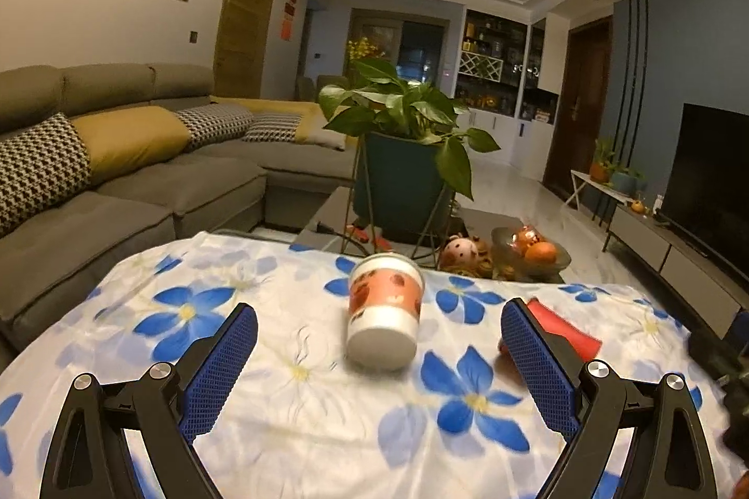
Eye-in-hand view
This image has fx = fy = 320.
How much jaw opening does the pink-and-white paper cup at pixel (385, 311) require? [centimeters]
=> roughly 5.6 cm
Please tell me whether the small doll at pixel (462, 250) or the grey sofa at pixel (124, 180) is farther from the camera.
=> the grey sofa
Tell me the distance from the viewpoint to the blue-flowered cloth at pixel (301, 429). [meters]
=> roughly 0.161 m
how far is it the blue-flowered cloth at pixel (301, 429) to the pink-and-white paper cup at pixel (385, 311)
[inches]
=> roughly 4.1 in
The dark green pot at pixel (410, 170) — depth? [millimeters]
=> roughly 472 mm
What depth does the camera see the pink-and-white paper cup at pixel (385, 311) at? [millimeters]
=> roughly 226 mm
